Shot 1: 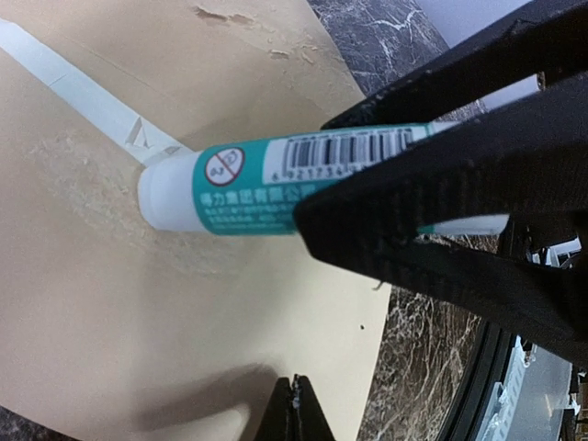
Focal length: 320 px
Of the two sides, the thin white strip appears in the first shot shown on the left.
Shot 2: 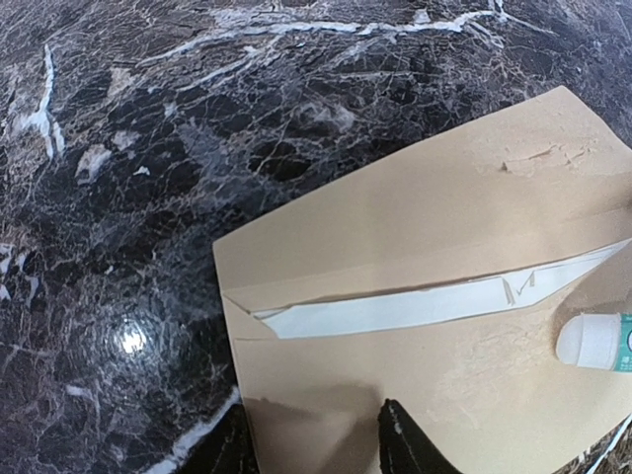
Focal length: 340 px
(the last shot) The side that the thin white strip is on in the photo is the right.
